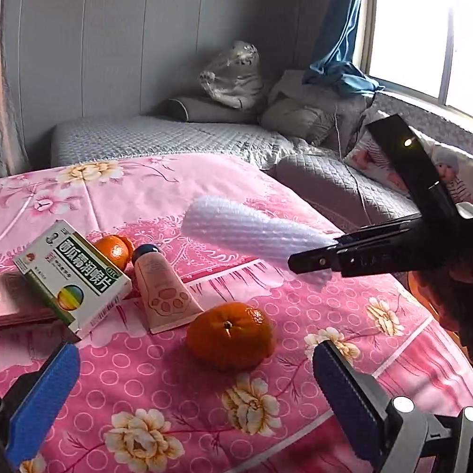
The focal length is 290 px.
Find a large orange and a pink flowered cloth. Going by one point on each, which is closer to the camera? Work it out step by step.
Large orange: at (233, 335), depth: about 20.4 cm
Pink flowered cloth: at (165, 459), depth: about 15.1 cm
Compare the depths: 15.1 < 20.4
Answer: pink flowered cloth
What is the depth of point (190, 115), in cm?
163.6
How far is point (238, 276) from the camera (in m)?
0.305
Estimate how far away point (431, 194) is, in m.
0.134
